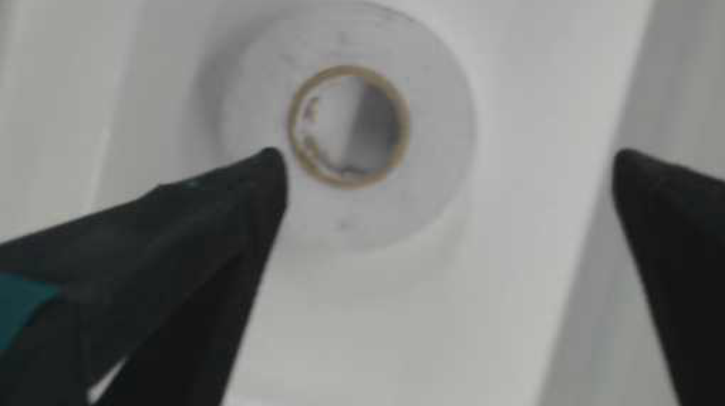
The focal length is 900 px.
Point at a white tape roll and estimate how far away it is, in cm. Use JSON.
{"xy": [302, 77], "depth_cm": 26.7}
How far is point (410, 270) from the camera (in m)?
0.292
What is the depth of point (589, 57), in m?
0.287
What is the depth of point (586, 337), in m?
0.294
